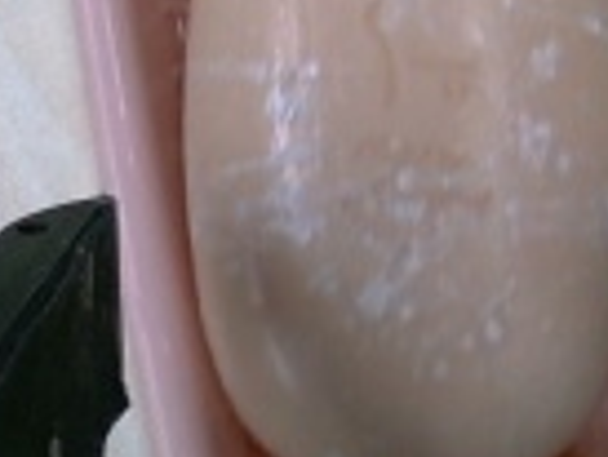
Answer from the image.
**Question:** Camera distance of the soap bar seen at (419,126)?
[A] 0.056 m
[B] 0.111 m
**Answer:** [B] 0.111 m

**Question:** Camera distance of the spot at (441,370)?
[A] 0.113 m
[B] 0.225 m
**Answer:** [A] 0.113 m

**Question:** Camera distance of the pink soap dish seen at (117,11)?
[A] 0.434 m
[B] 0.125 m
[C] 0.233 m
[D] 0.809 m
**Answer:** [B] 0.125 m

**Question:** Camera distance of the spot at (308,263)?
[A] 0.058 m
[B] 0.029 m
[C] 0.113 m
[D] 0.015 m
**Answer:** [C] 0.113 m

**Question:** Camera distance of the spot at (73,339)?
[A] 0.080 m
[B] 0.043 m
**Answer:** [A] 0.080 m

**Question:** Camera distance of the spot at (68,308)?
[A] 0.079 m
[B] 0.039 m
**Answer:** [A] 0.079 m

